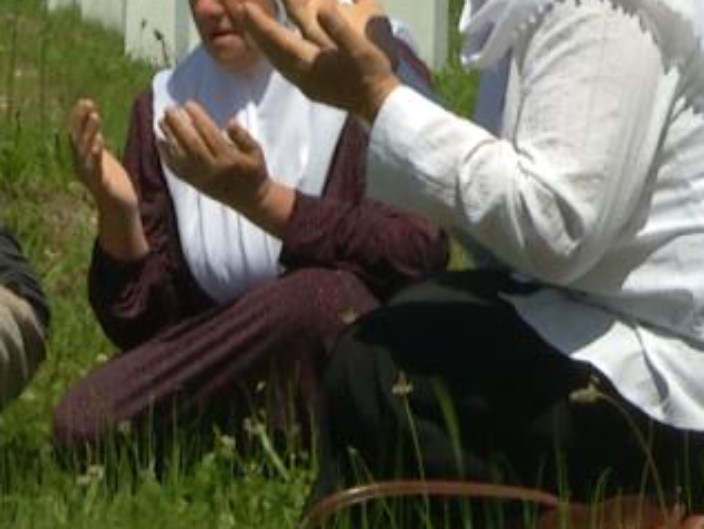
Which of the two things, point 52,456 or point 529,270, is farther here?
point 52,456

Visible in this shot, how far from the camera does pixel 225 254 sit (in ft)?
20.9

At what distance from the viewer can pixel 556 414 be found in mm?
4963

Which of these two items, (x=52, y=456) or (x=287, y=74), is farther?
(x=52, y=456)

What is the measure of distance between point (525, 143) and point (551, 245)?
167 mm

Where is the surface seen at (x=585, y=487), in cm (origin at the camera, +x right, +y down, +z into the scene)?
(38, 37, 503)

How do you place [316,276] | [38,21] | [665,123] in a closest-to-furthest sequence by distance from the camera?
1. [665,123]
2. [316,276]
3. [38,21]

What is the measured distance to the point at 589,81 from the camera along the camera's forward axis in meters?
4.75

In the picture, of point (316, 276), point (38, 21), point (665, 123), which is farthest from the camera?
point (38, 21)

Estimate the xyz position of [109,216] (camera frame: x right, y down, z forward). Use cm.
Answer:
(-50, -10, 630)

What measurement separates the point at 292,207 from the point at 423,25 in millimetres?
10497

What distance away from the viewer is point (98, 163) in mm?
6000

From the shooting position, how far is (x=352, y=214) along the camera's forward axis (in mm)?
6074

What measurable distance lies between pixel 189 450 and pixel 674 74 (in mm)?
1838

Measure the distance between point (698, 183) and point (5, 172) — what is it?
6.23 m

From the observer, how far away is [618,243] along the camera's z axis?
16.0 ft

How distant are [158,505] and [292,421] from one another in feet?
1.69

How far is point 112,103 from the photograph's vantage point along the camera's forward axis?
42.3ft

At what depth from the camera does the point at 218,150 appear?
530 cm

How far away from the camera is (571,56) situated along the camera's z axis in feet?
15.6

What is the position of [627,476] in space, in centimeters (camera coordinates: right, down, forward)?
(45, 34, 501)

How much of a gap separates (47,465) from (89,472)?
0.21m

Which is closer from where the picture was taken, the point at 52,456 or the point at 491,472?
the point at 491,472
